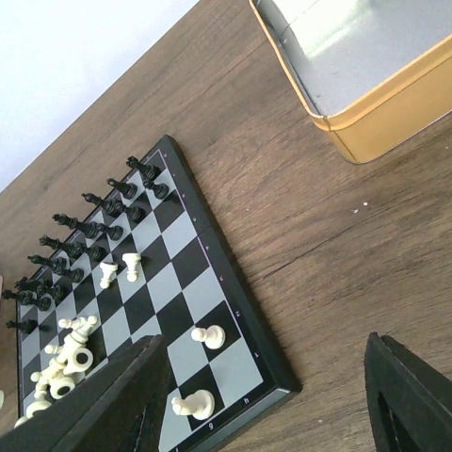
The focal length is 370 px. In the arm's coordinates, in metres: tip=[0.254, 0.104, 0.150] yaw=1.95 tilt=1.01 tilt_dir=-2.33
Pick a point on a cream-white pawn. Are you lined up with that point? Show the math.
Cream-white pawn: at (212, 336)
Going straight down, the gripper lands at: (408, 379)
Offset right in the image ≈ -0.116 m
Offset up in the image ≈ 0.029 m
Image right, in the arm's axes = (cos(yaw), sin(yaw)) = (cos(1.95), sin(1.95)) = (-0.370, 0.929)
Image up, in the arm's axes = (-sin(yaw), cos(yaw)) = (-0.929, -0.370)
Move = offset right · image right + offset up · image up = -0.116 · (-0.370, 0.929) + 0.029 · (-0.929, -0.370) = (0.016, -0.118) m
Target = tip + move = (0.254, 0.104) + (0.016, -0.118) = (0.270, -0.014) m
Distance to move = √(0.016² + (-0.118)²) = 0.119 m
Lined up (within 0.02 m)? 0.119 ≥ 0.02, so no
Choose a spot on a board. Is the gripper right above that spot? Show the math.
Board: at (191, 286)
Going straight down, the gripper lands at: (408, 379)
Offset right in the image ≈ -0.147 m
Offset up in the image ≈ 0.071 m
Image right, in the arm's axes = (cos(yaw), sin(yaw)) = (cos(1.95), sin(1.95)) = (-0.370, 0.929)
Image up, in the arm's axes = (-sin(yaw), cos(yaw)) = (-0.929, -0.370)
Move = offset right · image right + offset up · image up = -0.147 · (-0.370, 0.929) + 0.071 · (-0.929, -0.370) = (-0.012, -0.163) m
Target = tip + move = (0.254, 0.104) + (-0.012, -0.163) = (0.242, -0.059) m
Distance to move = √((-0.012)² + (-0.163)²) = 0.163 m
Lined up (within 0.02 m)? 0.163 ≥ 0.02, so no
